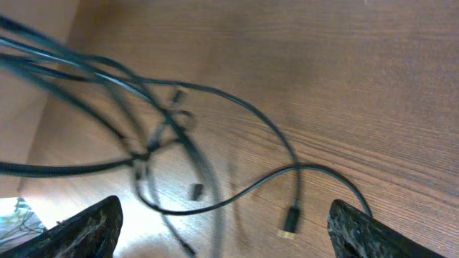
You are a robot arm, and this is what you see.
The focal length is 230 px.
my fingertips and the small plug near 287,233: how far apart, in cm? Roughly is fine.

24

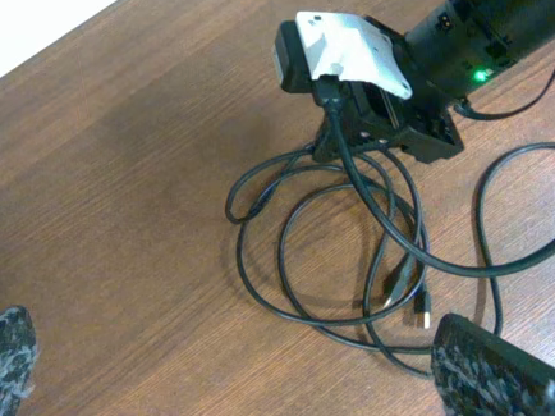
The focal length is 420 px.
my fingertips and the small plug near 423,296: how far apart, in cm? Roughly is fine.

34

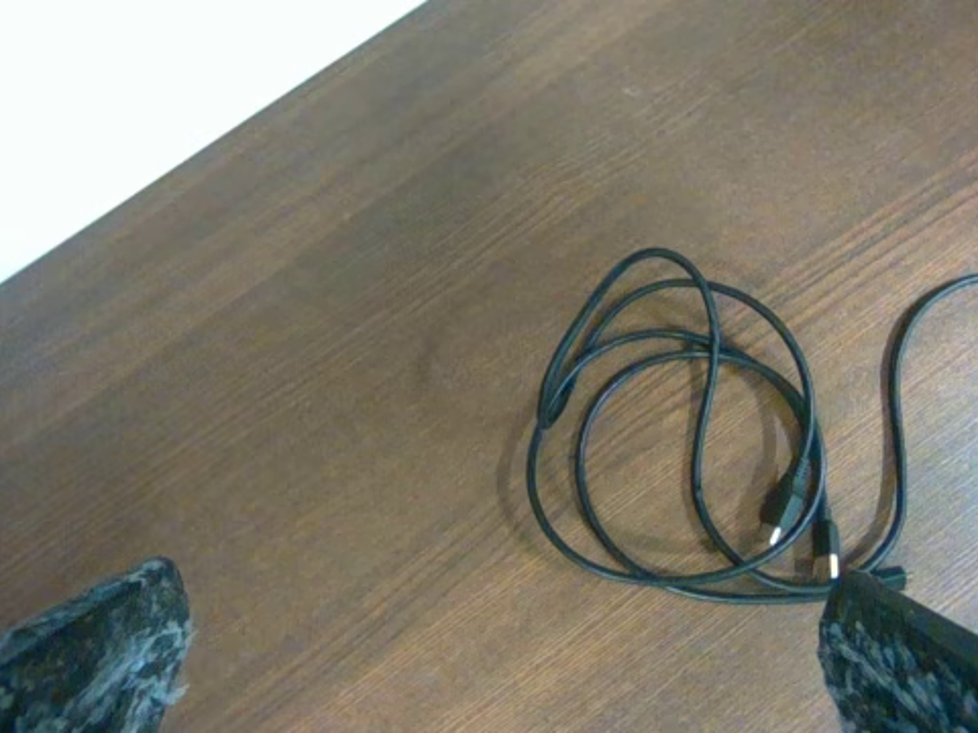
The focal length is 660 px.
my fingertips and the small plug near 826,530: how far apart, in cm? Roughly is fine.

34

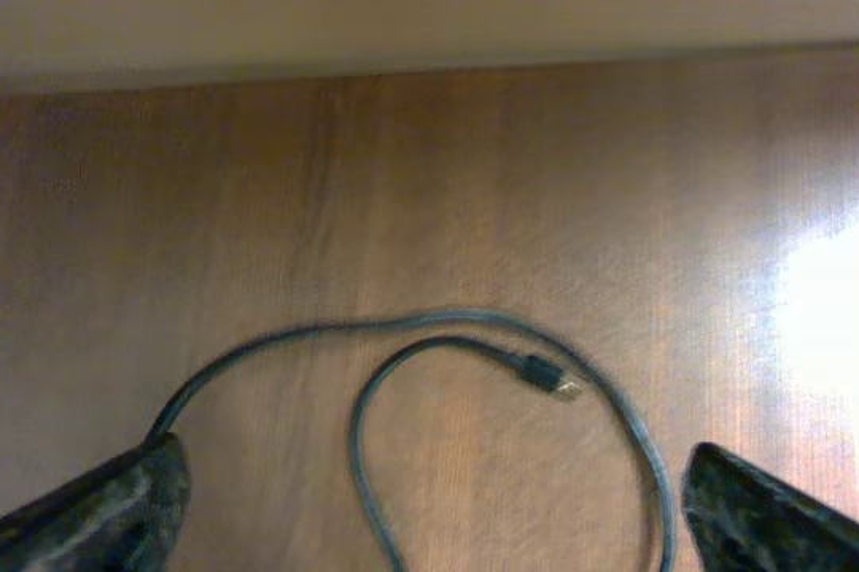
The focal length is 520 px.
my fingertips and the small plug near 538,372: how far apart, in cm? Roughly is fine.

19

